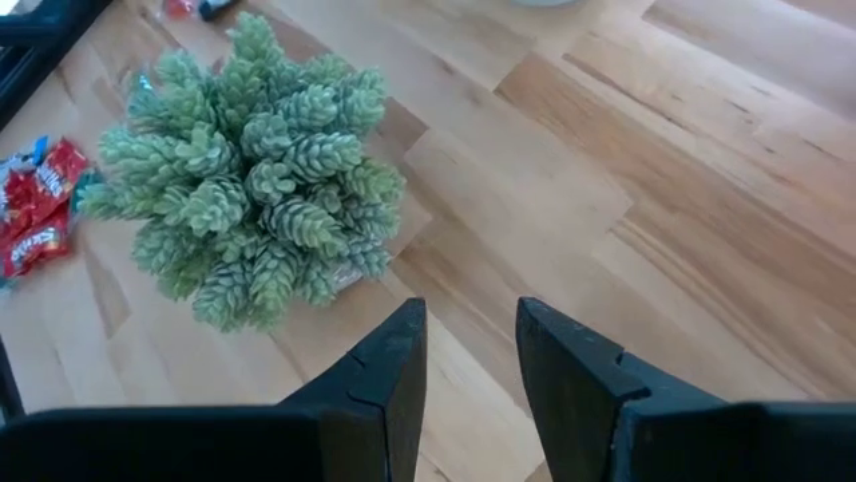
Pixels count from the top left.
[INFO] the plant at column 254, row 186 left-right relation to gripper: left
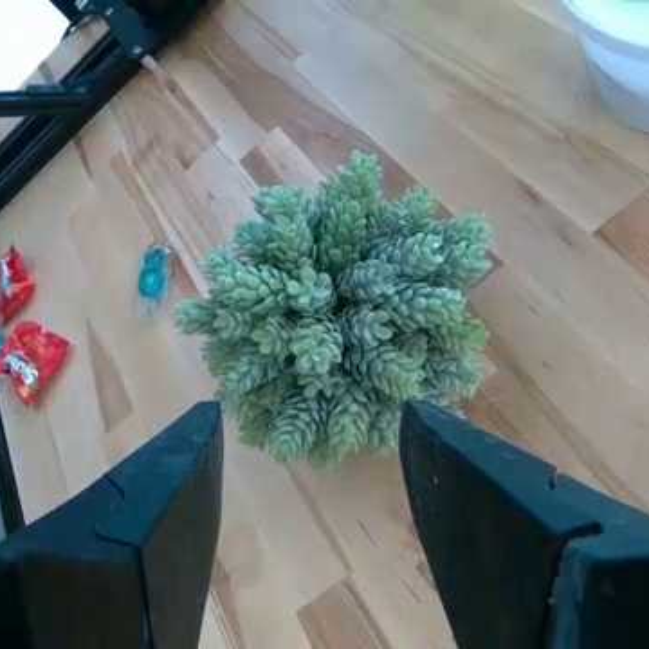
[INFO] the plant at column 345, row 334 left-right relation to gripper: right
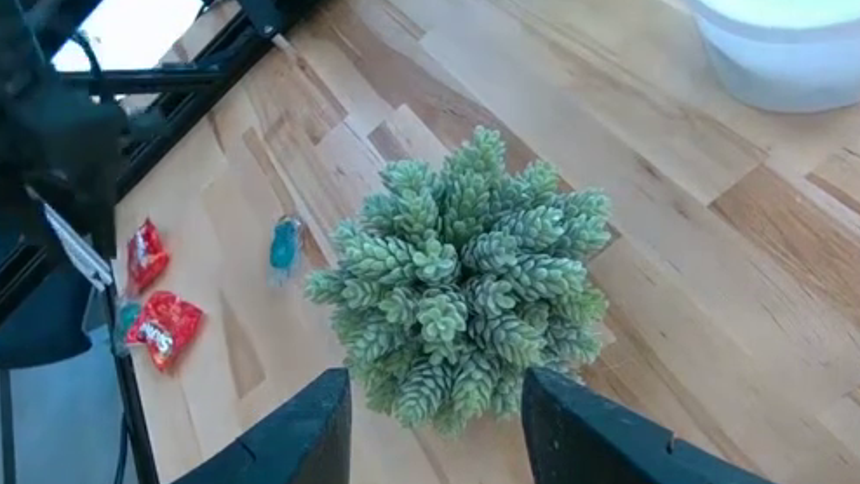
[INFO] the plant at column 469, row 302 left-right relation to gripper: right
